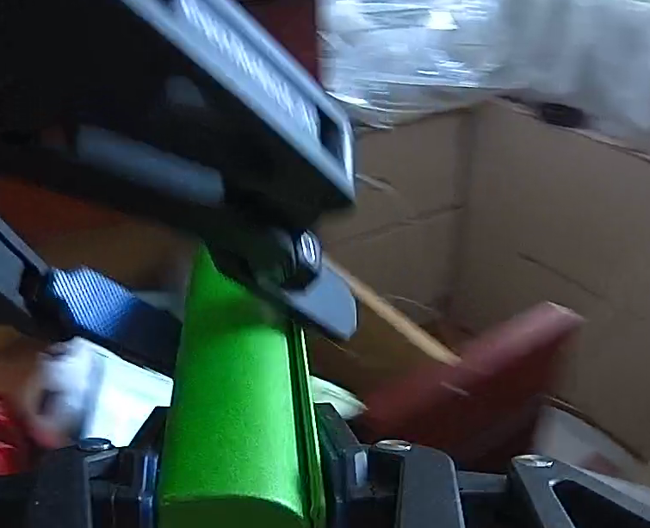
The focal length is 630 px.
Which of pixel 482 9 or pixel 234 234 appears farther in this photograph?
pixel 482 9

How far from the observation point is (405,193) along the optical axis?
0.928m

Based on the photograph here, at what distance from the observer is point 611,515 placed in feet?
0.259

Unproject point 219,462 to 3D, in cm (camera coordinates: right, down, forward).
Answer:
(-1.7, 3.3, 10.3)

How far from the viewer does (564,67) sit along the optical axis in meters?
0.770

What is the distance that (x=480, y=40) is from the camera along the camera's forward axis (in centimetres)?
79.0

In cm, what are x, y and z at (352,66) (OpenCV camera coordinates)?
(3.5, -21.9, 70.3)

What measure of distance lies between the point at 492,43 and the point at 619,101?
0.181 meters

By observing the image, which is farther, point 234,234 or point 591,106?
point 591,106

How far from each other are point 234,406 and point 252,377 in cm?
1.1

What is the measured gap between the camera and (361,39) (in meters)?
0.724

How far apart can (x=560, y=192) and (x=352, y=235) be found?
299 millimetres

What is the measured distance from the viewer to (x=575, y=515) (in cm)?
8.3

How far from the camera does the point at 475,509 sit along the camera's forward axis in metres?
0.092

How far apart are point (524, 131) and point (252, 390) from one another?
0.839 metres

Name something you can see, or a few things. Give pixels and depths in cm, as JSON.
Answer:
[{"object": "case", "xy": [241, 451], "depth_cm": 10.6}]

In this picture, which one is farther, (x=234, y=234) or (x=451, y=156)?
(x=451, y=156)

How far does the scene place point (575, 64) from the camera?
760mm
